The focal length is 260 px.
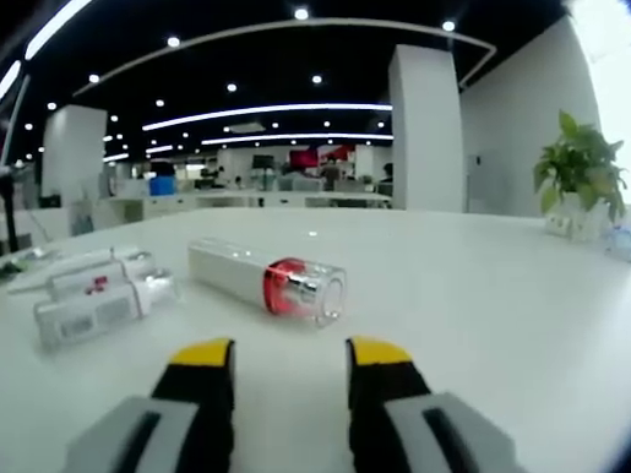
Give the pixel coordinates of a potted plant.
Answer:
(578, 172)

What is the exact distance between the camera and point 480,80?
7.563 feet

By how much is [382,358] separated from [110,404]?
13.0cm

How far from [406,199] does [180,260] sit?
2.443m

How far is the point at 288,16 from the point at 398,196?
2312 millimetres

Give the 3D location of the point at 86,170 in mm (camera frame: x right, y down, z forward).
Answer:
(-3714, -1058, 2837)

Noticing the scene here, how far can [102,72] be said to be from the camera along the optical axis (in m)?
2.127

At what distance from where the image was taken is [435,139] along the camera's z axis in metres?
2.252

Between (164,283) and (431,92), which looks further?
(431,92)

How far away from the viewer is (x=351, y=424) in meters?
0.083

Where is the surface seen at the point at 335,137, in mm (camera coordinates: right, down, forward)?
(422, -1980, 4901)

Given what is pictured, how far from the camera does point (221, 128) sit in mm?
4698

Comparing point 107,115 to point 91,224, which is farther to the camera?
point 107,115

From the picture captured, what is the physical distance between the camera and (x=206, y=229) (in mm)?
548

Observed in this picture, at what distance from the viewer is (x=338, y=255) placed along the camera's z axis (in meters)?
0.363

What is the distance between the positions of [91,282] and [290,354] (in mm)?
186

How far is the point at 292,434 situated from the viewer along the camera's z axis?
84 mm

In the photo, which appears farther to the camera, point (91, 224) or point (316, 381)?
point (91, 224)
